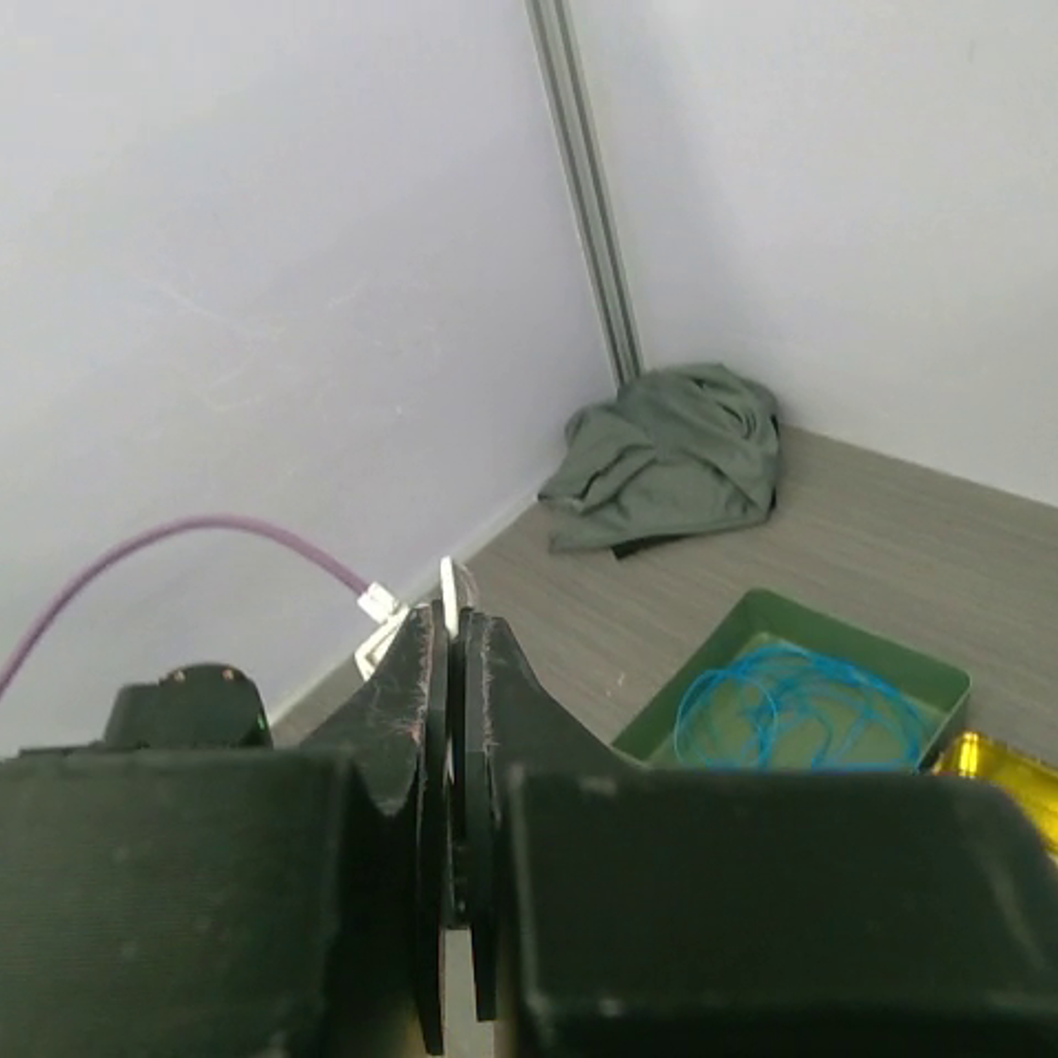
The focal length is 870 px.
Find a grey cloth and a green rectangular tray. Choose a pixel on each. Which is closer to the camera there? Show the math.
Grey cloth: pixel (675, 457), depth ~ 88.6 cm
Green rectangular tray: pixel (763, 618), depth ~ 73.1 cm
Depths: 73.1 < 88.6
Closer: green rectangular tray
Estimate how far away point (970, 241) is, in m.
0.667
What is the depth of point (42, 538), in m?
0.715
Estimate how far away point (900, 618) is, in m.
0.718
